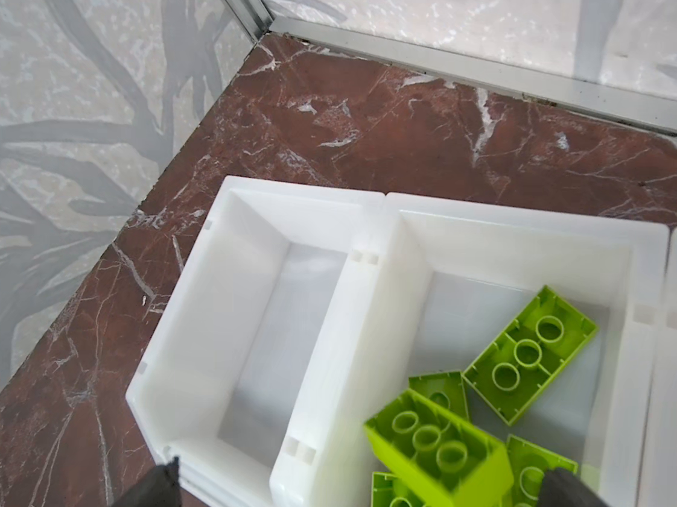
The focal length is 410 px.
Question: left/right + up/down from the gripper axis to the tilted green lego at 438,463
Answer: 3.6 centimetres to the right, 5.7 centimetres down

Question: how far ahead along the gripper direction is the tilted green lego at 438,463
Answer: 4.8 centimetres

